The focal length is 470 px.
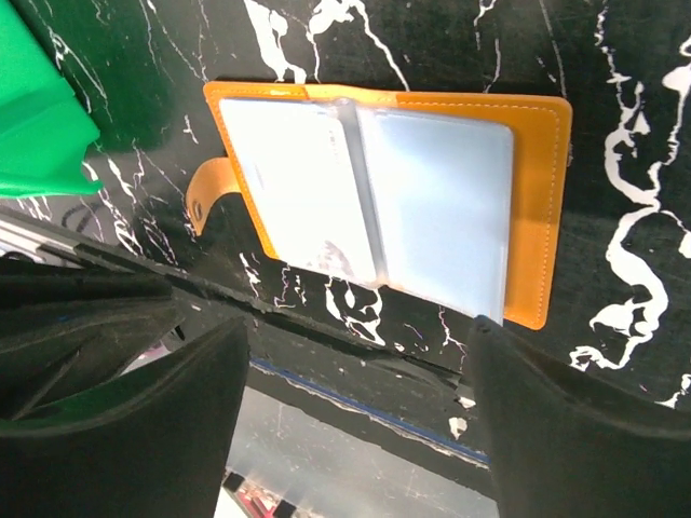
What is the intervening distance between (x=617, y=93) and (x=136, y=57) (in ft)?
0.702

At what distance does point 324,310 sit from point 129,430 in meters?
0.232

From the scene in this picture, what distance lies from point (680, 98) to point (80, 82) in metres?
0.292

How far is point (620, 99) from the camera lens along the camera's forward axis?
134 mm

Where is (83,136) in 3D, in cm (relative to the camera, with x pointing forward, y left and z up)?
(28.6, 15.7, 7.4)

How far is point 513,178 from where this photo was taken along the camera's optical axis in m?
0.161

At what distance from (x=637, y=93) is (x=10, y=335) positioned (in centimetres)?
19.2

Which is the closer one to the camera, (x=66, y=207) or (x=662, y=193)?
(x=662, y=193)

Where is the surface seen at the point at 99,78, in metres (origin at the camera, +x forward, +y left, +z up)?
(0.261, 0.134, 0.099)

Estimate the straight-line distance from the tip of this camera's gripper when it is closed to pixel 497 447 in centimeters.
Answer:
6.1

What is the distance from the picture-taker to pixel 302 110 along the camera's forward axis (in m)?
0.192

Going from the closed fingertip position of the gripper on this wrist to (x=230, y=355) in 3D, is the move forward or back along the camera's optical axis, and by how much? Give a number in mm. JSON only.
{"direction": "back", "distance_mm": 32}

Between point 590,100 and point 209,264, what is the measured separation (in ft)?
0.881

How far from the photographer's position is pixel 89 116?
291 millimetres

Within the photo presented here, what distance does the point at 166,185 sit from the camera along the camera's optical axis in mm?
298

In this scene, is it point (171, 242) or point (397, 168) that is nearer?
point (397, 168)

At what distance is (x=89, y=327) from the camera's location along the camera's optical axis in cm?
16.1

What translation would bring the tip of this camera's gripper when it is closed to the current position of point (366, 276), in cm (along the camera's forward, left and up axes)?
(8.3, -0.7, 1.2)

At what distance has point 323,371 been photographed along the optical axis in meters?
0.367

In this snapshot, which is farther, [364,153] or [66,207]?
[66,207]

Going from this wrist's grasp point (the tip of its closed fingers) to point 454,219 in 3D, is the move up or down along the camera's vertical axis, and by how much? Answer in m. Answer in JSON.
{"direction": "up", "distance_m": 0.036}

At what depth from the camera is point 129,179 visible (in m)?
0.318

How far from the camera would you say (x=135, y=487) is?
6.7 centimetres

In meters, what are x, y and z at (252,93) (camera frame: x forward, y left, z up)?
(0.206, 0.040, 0.072)

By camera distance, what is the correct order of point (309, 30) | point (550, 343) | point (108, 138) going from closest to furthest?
point (309, 30), point (550, 343), point (108, 138)

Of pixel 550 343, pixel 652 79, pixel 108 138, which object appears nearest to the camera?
pixel 652 79

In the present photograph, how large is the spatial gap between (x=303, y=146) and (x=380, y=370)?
0.178 meters
